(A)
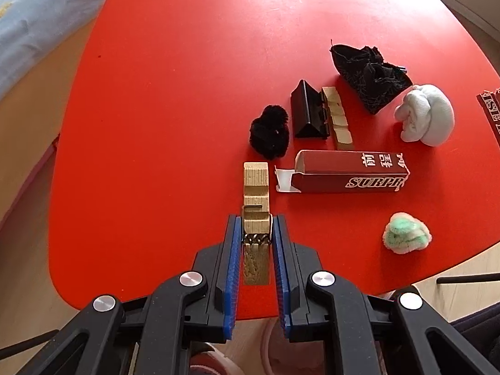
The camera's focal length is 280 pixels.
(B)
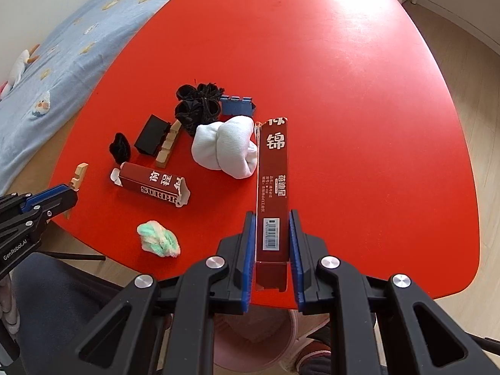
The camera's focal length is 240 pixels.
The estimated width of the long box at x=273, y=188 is 0.6 in.
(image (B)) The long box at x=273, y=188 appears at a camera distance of 4.7 in.
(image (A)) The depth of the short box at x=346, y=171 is 6.8 in.
